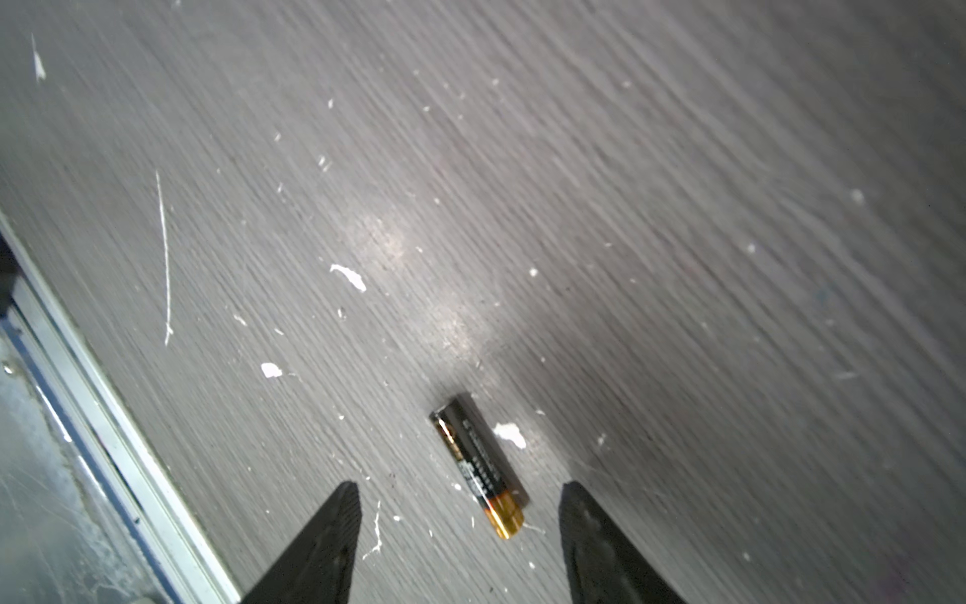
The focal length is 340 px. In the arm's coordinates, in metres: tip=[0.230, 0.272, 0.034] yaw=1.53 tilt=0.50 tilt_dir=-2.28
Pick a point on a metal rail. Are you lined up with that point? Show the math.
Metal rail: pixel (119, 444)
Going straight down, the gripper lands at: (474, 468)
Offset right in the picture ≈ -0.235 m
Offset up in the picture ≈ -0.048 m, ignoring height (the point only appears above the landing spot because of the viewpoint)
Picture right, in the arm's axes = (cos(yaw), sin(yaw)) = (cos(1.53), sin(1.53)) = (0.041, 0.999)
Picture up, in the arm's axes = (-sin(yaw), cos(yaw)) = (-0.999, 0.041)
Move = offset right × picture right + offset up × picture up = -0.235 × (0.041, 0.999) + (-0.048) × (-0.999, 0.041) = (0.038, -0.237) m
Goal = tip + move = (0.230, 0.272) + (0.038, -0.237) = (0.268, 0.035) m
Distance to move = √(0.038² + (-0.237)²) = 0.240 m
Lined up (within 0.02 m)? 0.240 ≥ 0.02, so no
